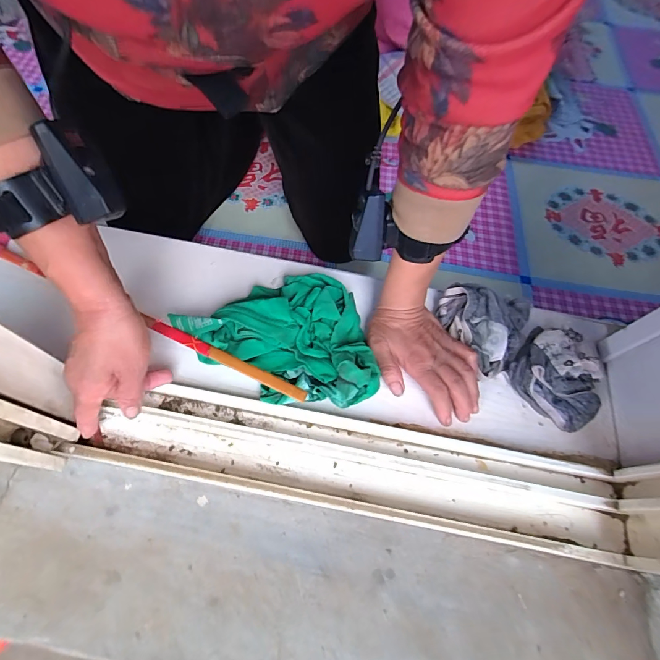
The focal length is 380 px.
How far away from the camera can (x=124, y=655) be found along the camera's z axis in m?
0.334

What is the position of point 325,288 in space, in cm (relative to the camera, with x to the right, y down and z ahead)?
(-0.5, -4.9, 44.8)

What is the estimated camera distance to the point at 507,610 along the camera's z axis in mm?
369

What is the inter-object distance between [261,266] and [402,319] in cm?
19.5

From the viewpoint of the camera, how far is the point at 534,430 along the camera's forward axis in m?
0.424

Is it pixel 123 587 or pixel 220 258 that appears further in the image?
pixel 220 258

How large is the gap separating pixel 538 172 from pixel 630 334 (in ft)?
1.747

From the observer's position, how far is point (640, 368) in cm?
41.9

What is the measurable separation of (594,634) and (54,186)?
0.601 m

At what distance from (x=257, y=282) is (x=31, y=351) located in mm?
243

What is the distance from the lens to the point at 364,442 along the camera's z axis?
409mm

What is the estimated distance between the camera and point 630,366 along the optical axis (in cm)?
42.9

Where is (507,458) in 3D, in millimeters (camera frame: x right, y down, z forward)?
(189, 138, 404)

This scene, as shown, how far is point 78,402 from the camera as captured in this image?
32.5cm

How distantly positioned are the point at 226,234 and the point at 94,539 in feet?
1.673

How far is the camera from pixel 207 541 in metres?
0.377

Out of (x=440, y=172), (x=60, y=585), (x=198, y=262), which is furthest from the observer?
(x=198, y=262)

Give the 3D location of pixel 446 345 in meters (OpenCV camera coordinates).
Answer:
(0.133, 0.018, 0.430)

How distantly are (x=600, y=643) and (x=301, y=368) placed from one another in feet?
1.263

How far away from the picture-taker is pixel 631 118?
0.902 m

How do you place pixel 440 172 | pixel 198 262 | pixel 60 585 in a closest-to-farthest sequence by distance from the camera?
pixel 440 172, pixel 60 585, pixel 198 262

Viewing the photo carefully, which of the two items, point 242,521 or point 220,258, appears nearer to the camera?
point 242,521

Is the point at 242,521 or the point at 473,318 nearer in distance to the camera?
the point at 242,521
